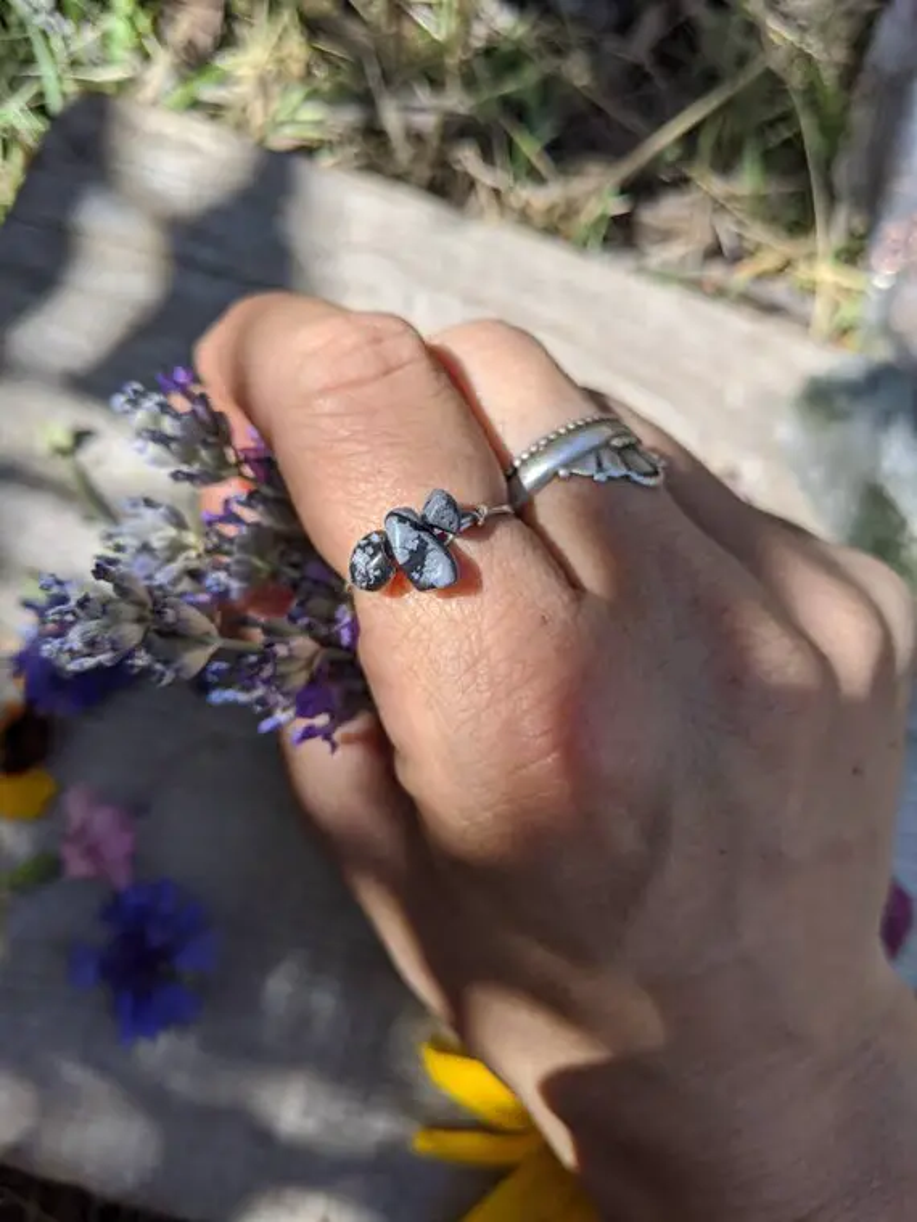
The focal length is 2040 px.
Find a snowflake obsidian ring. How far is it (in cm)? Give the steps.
Location: (417, 544)
Opposite edges: (351, 578), (509, 505)
Apparent size = √((509 − 351)² + (578 − 505)²) = 174 px
Real size ≈ 1.9 cm
Depth = focal length × real size ÷ apparent size = 2040 × 1.9 ÷ 174 = 22.3 cm
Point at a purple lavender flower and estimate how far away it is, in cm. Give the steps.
Location: (123, 627)
Opposite edges: (32, 608), (217, 643)
Apparent size = √((217 − 32)² + (643 − 608)²) = 188 px
Real size ≈ 2.3 cm
Depth = focal length × real size ÷ apparent size = 2040 × 2.3 ÷ 188 = 25.0 cm
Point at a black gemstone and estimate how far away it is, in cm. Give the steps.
Location: (420, 552)
Opposite edges: (391, 512), (446, 587)
Apparent size = √((446 − 391)² + (587 − 512)²) = 93 px
Real size ≈ 1.0 cm
Depth = focal length × real size ÷ apparent size = 2040 × 1.0 ÷ 93 = 21.9 cm
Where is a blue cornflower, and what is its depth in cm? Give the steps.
Location: (148, 959)
Opposite edges: (132, 1042), (163, 880)
Apparent size = √((163 − 132)² + (1042 − 880)²) = 165 px
Real size ≈ 2.3 cm
Depth = focal length × real size ÷ apparent size = 2040 × 2.3 ÷ 165 = 28.4 cm
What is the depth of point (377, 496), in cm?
23.7
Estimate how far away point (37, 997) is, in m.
0.289
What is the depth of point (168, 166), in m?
0.343
